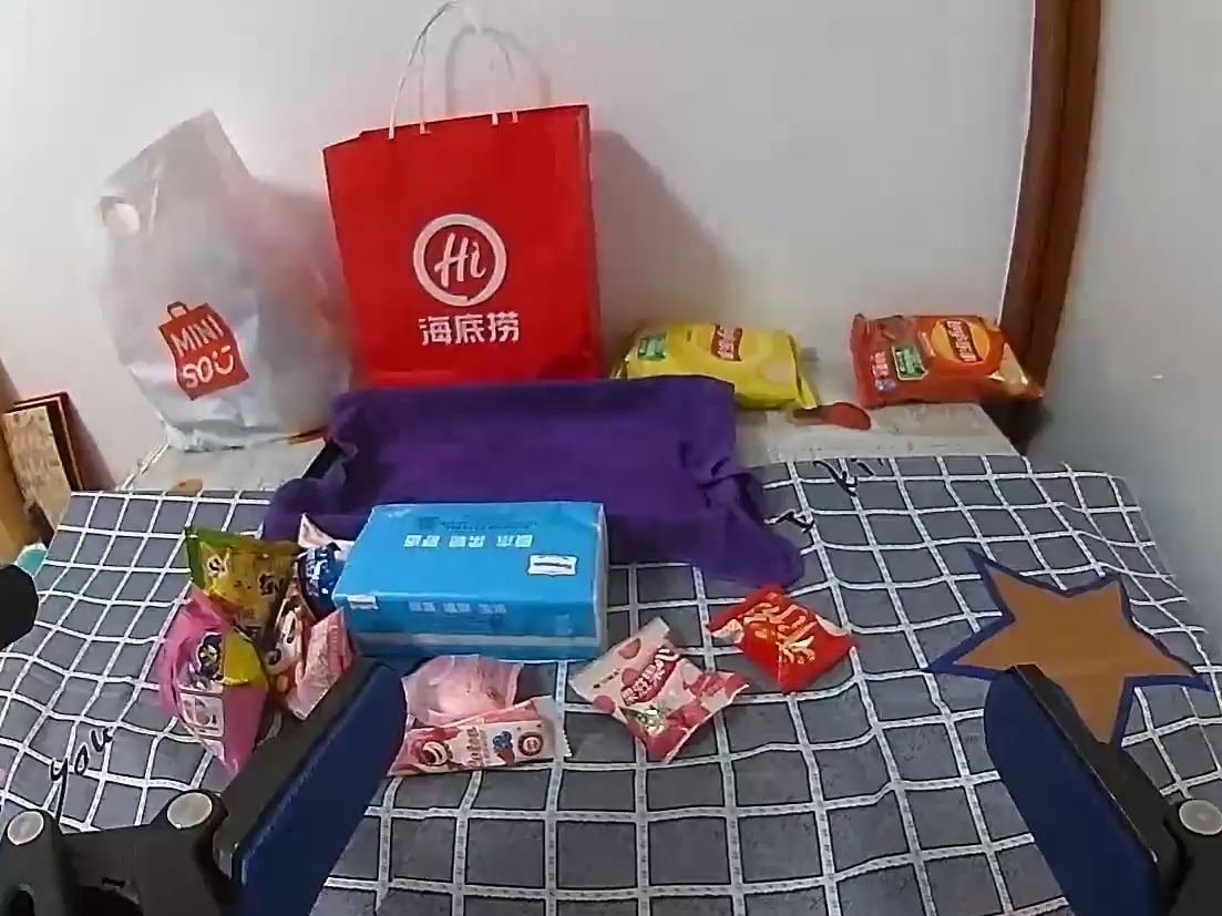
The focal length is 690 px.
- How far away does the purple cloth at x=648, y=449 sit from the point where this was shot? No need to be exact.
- Estimated at 56 centimetres.
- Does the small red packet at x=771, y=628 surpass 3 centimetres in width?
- yes
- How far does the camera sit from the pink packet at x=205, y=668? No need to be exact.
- Looks like 28 centimetres.
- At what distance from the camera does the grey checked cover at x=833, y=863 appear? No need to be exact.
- The depth is 27 centimetres.
